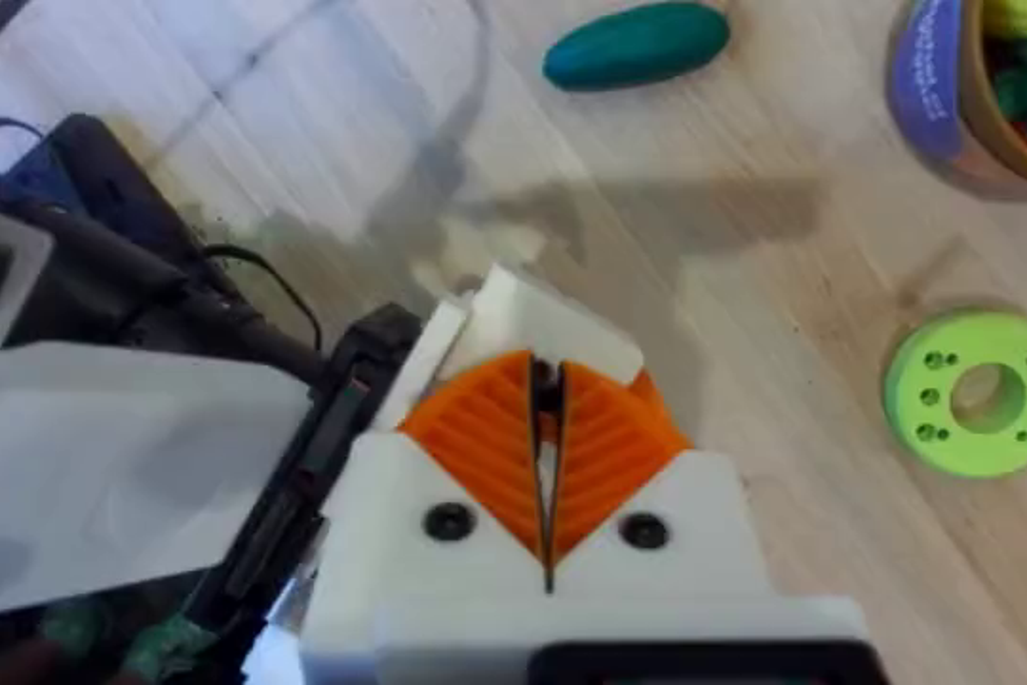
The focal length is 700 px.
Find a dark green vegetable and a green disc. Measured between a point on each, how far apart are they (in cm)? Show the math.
Dark green vegetable: pixel (647, 44), depth ≈ 32.4 cm
Green disc: pixel (980, 444), depth ≈ 36.2 cm
Offset in the image plane ≈ 26.3 cm
Depth offset = 36.2 - 32.4 = 3.8 cm
Straight-line distance = √(offset in the image plane² + depth offset²) = √(26.3² + 3.8²) = 26.6 cm
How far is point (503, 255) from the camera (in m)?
0.374
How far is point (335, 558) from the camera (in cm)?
12.0
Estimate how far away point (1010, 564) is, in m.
0.394
